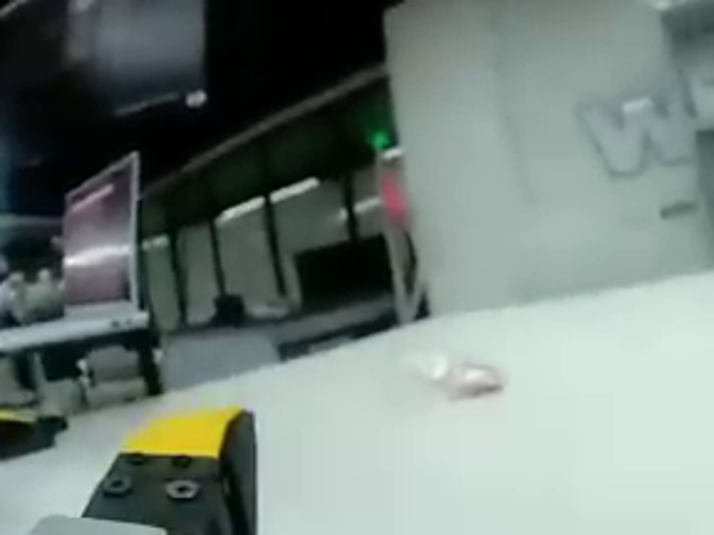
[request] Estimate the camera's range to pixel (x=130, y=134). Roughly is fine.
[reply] Estimated at 814 mm.
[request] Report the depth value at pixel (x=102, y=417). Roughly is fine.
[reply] 671 mm.
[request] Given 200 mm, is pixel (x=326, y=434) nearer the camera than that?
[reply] No.
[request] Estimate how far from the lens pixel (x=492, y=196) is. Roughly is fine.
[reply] It's 2894 mm away.
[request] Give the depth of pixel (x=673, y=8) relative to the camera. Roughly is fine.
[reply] About 1788 mm from the camera.
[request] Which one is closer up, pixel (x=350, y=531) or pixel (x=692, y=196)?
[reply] pixel (x=350, y=531)
